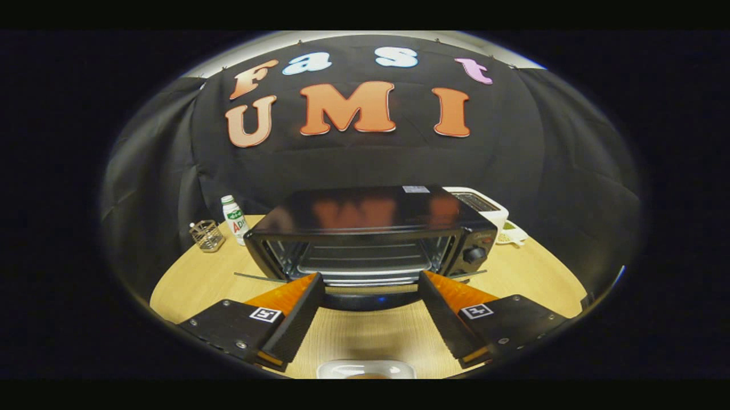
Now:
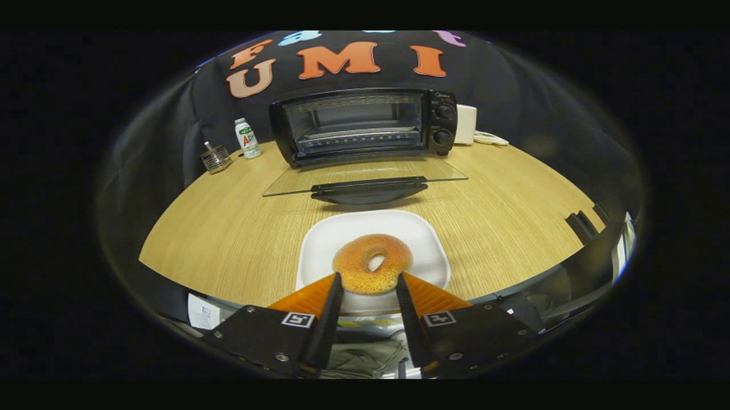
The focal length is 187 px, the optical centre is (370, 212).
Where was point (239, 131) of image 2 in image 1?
[228, 214]
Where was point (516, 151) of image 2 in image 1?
[533, 246]
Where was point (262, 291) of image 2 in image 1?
out of view
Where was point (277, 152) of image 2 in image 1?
hidden
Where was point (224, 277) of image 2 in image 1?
out of view
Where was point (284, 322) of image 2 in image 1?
on the gripper
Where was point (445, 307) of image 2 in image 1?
on the gripper
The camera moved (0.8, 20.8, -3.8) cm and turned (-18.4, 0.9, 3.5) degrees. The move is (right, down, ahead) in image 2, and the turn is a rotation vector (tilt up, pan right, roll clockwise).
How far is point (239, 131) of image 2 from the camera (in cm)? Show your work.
In image 1: (228, 214)
Lens distortion: too large to triangulate
Depth ≈ 44.8 cm
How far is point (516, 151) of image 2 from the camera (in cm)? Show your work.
In image 1: (533, 246)
Lens distortion: too large to triangulate
Depth ≈ 47.1 cm
